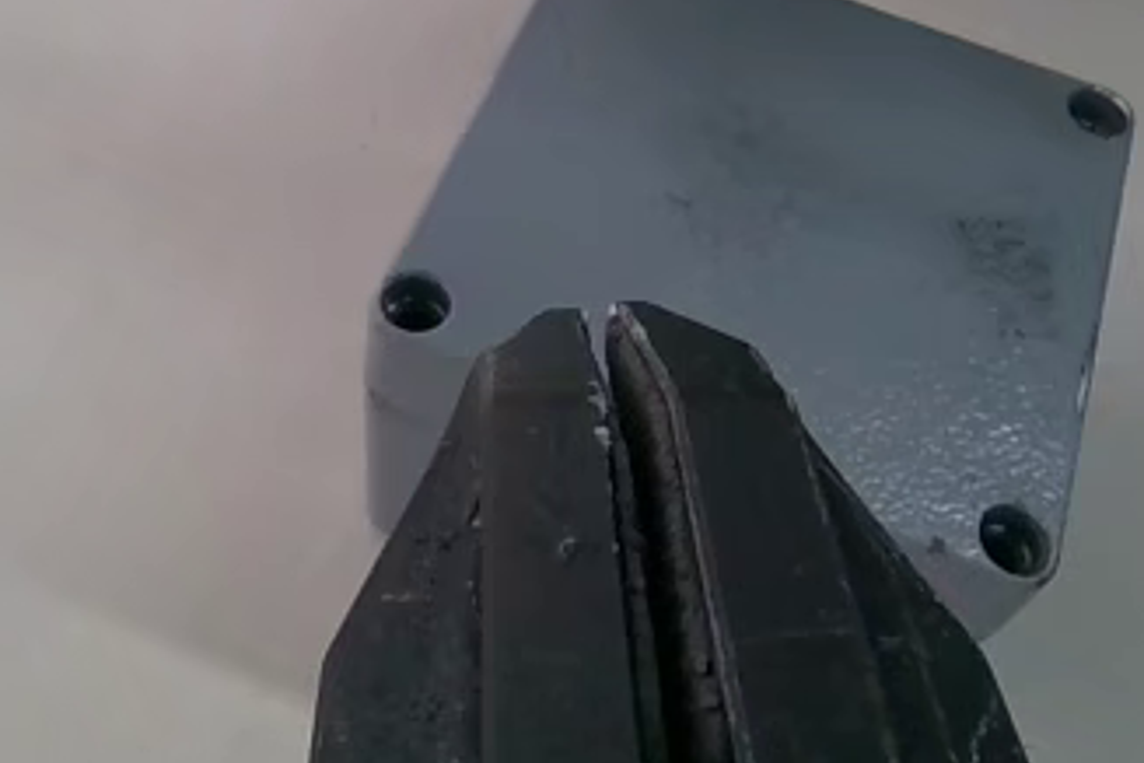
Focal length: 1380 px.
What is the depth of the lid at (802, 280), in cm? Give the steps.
Actual size ~ 7.3 cm
Endpoints: (420, 215), (1096, 331)
Apparent size = sqrt((1096 - 420)**2 + (331 - 215)**2) = 686 px
Depth = focal length * actual size / apparent size = 1380 * 7.3 / 686 = 14.7 cm
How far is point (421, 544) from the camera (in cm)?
7.0
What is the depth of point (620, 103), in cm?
15.3
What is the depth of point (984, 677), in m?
0.064
